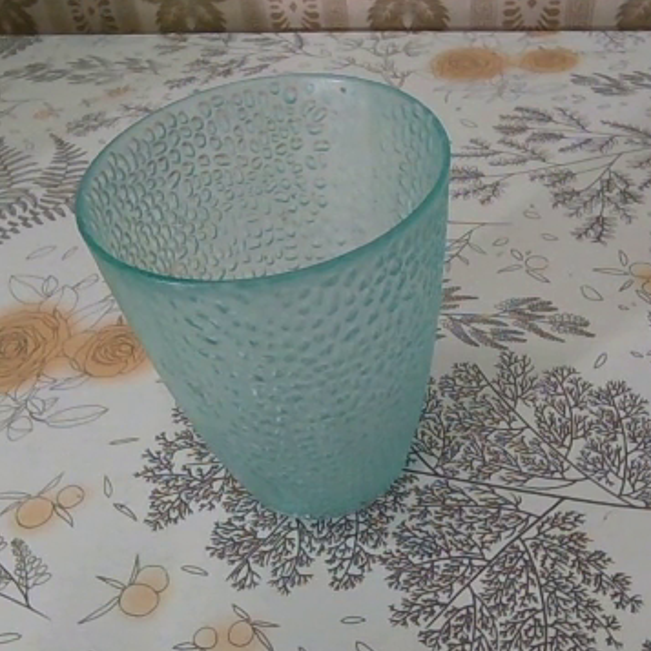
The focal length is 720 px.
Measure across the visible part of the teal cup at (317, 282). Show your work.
Physical size ≈ 10.1 cm
Endpoints: (211, 89), (409, 449)
Size in the image = √((409 - 211)² + (449 - 89)²) = 411 px
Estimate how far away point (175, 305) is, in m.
0.13
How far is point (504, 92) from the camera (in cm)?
35.0
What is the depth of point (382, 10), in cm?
41.6
